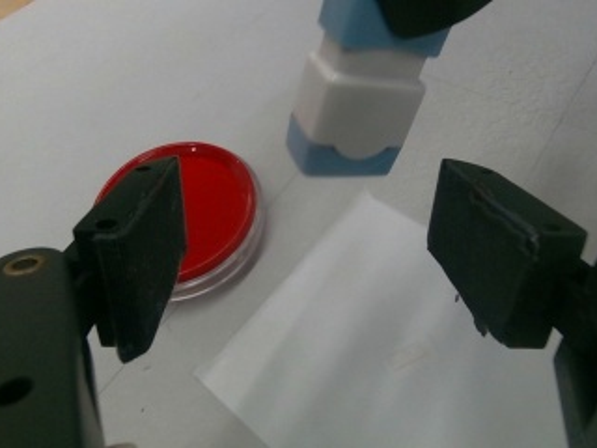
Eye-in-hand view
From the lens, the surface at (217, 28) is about eleven inches away.
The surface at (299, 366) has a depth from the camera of six inches.
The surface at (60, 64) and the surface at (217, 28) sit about four inches from each other.
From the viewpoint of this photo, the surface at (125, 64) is ten inches away.
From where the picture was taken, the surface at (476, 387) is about six inches away.
